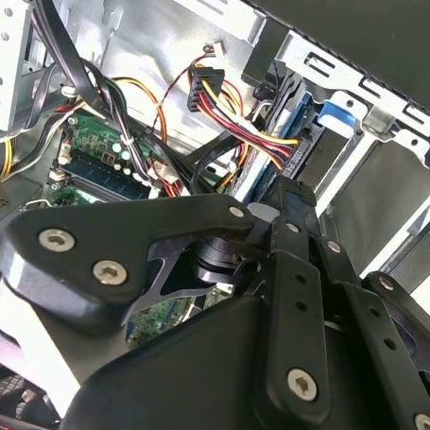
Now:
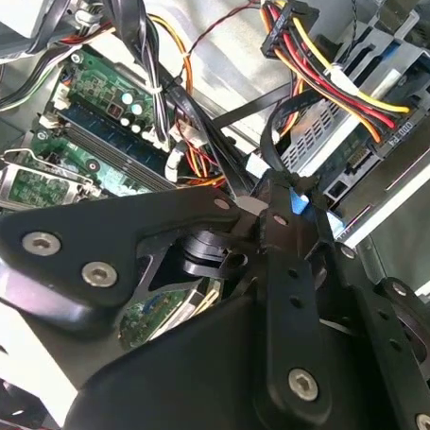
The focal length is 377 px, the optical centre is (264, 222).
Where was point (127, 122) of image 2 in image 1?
[119, 167]
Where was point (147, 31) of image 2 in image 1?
[114, 96]
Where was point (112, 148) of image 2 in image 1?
[108, 191]
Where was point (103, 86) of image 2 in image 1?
[97, 139]
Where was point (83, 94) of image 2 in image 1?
[82, 148]
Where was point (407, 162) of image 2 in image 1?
[315, 180]
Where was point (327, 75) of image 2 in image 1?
[234, 121]
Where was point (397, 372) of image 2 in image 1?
on the gripper
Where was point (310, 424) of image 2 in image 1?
on the gripper
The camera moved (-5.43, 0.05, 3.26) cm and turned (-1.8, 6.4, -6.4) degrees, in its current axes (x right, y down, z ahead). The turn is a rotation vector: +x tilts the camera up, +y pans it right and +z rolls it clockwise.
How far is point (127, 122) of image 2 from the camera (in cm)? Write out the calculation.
Match in image 1: (119, 167)
Lens distortion: small
With the camera's turn undone = (119, 167) rotated by (1.8, -6.4, 6.4) degrees = (76, 133)
Parallax in x = 76 − 127 = -51 px
Pixels from centre = 76 − 264 = -188 px
Depth = (focal length × move right − pixels from centre × move ahead) / parallax = (377 × (-5.43) − (-188) × 3.26) / (-51) = (-2047.11 − (-612.88)) / (-51) = -1434.23 / (-51) = 28.1 cm
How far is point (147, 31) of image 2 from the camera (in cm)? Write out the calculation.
Match in image 1: (114, 96)
Lens distortion: small
With the camera's turn undone = (114, 96) rotated by (1.8, -6.4, 6.4) degrees = (78, 56)
Parallax in x = 78 − 147 = -69 px
Pixels from centre = 78 − 264 = -186 px
Depth = (focal length × move right − pixels from centre × move ahead) / parallax = (377 × (-5.43) − (-186) × 3.26) / (-69) = (-2047.11 − (-606.36)) / (-69) = -1440.75 / (-69) = 20.9 cm
